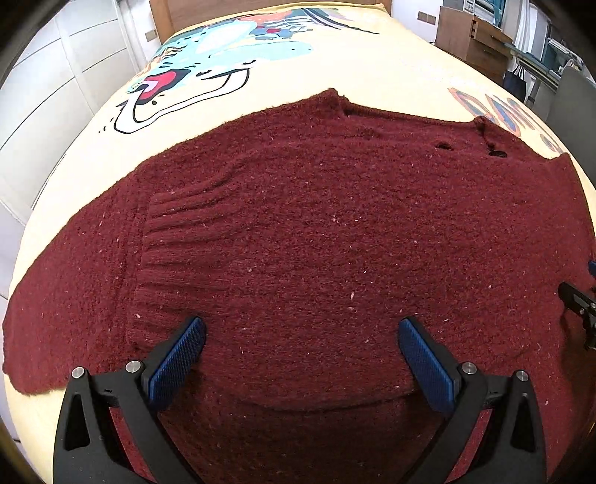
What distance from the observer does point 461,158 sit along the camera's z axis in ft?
0.455

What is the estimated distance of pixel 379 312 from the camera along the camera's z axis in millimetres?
101

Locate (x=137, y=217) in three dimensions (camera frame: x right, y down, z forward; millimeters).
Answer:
(-114, -24, 130)

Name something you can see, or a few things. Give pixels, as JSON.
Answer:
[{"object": "sleeve", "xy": [67, 298]}]

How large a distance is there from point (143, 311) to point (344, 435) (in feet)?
0.396

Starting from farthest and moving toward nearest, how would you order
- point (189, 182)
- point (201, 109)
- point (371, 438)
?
point (201, 109), point (189, 182), point (371, 438)

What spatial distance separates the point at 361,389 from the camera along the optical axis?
0.086 metres

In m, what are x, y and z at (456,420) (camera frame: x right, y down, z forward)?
(0.043, 0.047, 0.039)

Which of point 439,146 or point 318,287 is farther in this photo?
point 439,146

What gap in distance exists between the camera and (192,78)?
0.996ft

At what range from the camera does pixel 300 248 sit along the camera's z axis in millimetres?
116

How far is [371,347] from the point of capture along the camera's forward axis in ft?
0.310

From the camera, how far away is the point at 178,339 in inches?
3.24

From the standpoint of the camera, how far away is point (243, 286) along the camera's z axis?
10.9 cm

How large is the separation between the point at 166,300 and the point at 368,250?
11.0 cm

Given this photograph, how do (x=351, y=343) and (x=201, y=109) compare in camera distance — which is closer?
(x=351, y=343)

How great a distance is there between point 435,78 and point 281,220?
0.391m

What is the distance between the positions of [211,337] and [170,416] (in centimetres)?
5.3
